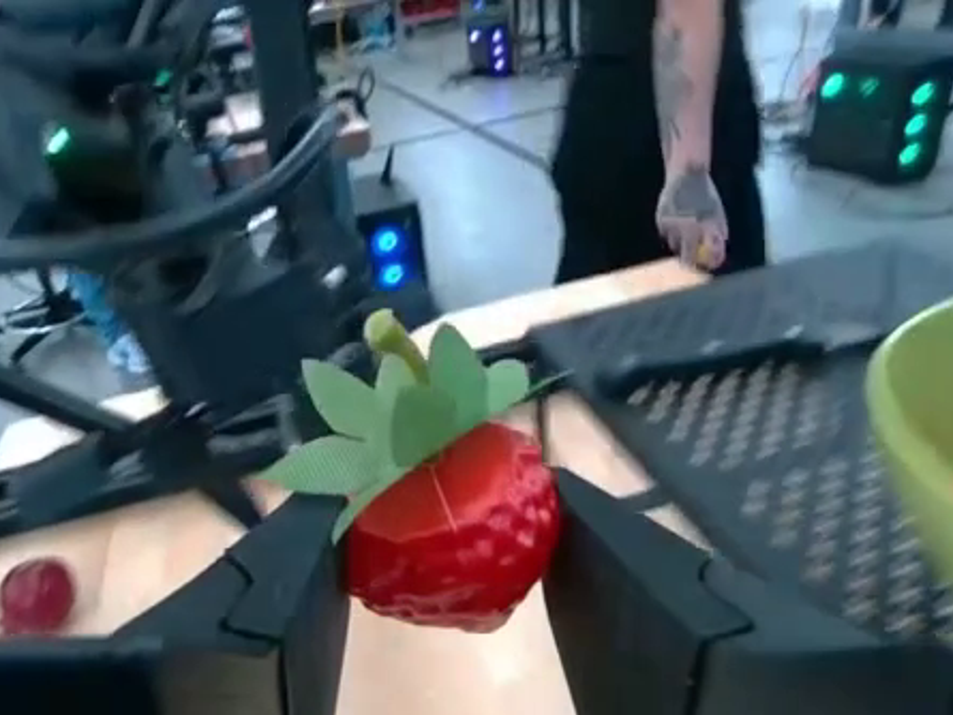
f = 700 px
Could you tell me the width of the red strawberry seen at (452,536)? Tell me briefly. About 3.0 cm, judging by the image.
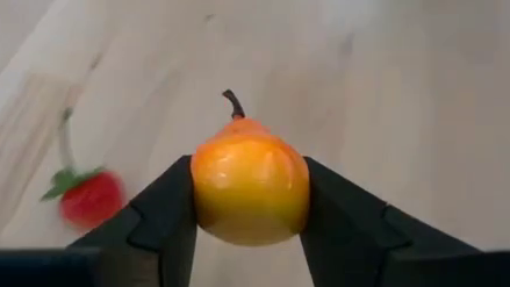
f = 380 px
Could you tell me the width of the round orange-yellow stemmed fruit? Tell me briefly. About 3.2 cm, judging by the image.
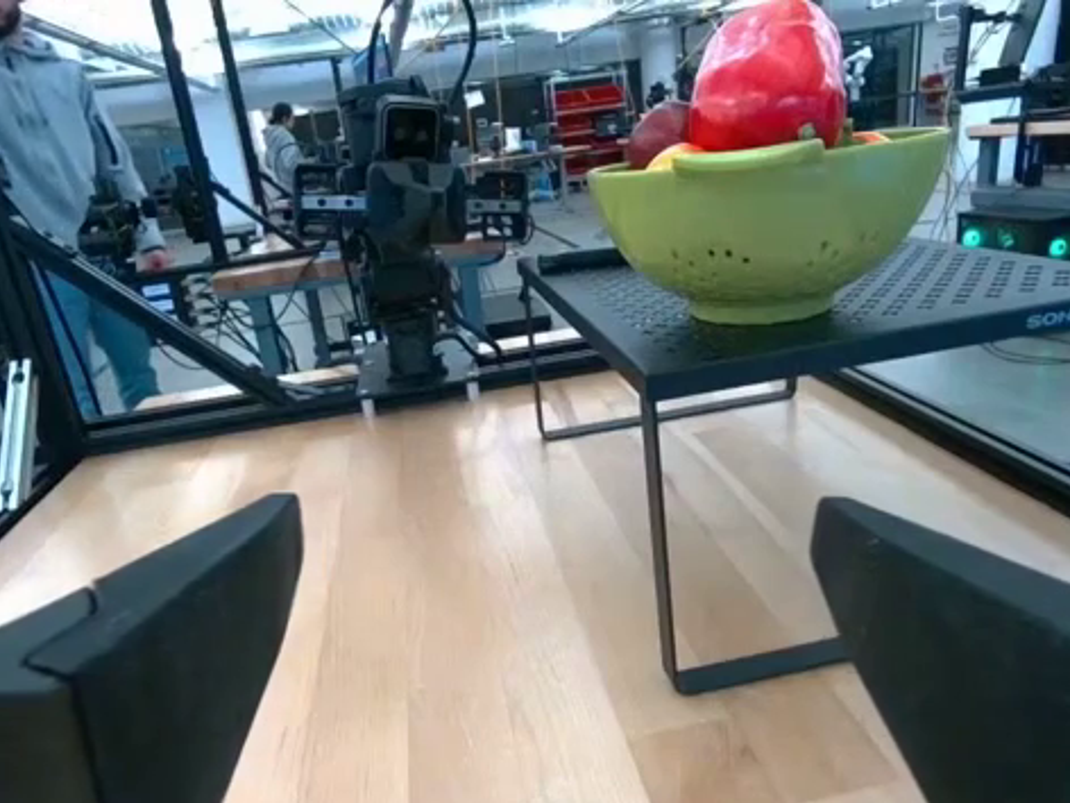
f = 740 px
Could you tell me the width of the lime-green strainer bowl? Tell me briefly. About 11.6 cm, judging by the image.
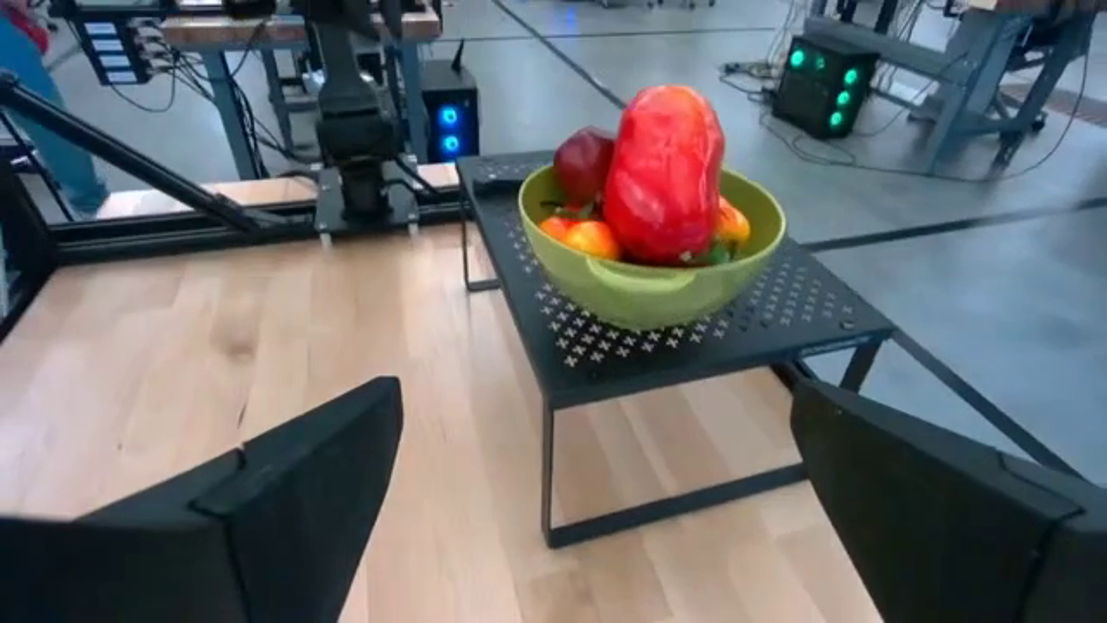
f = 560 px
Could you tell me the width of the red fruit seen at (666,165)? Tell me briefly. About 5.2 cm, judging by the image.
